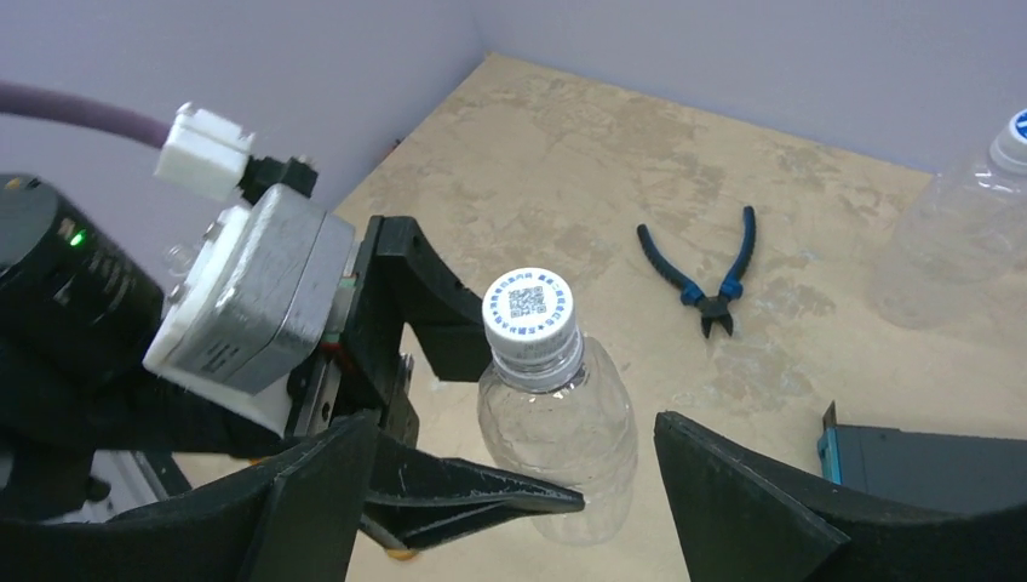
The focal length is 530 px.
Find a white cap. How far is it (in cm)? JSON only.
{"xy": [529, 318], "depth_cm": 16.3}
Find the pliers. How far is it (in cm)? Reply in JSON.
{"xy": [711, 306], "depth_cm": 49.0}
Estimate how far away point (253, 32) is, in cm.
59.7
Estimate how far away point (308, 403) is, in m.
0.17
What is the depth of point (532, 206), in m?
0.64
